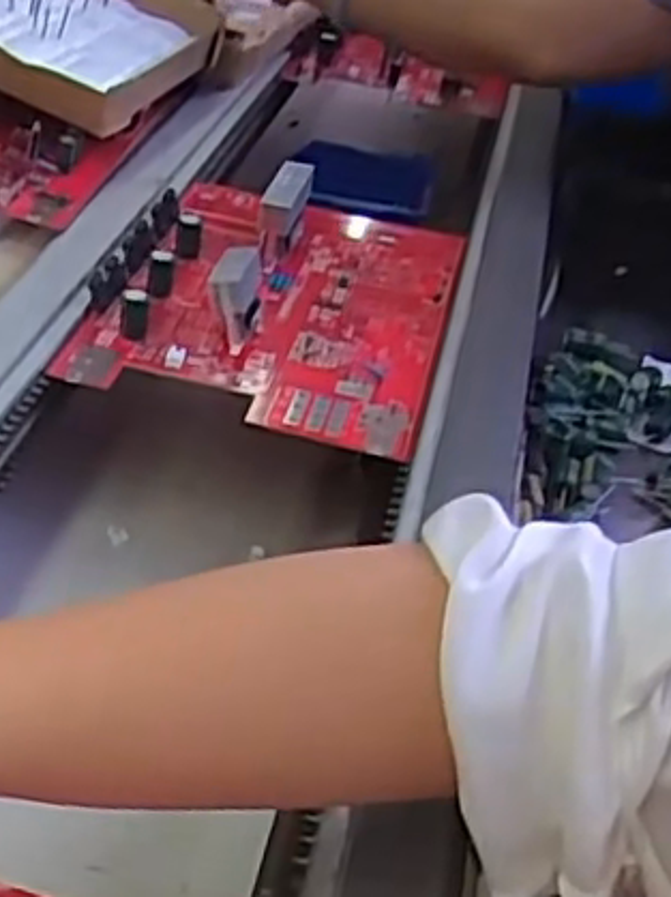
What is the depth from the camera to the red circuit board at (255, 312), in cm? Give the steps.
Edge pixels: (96, 272), (438, 354)
Physical size parallel to the image plane ≈ 21.2 cm
Size in pixels = √((438 − 96)² + (354 − 272)²) = 352 px
Focal length ≈ 1210 px
Distance from the camera = focal length × physical size / size in pixels = 1210 × 21.2 / 352 = 72.9 cm
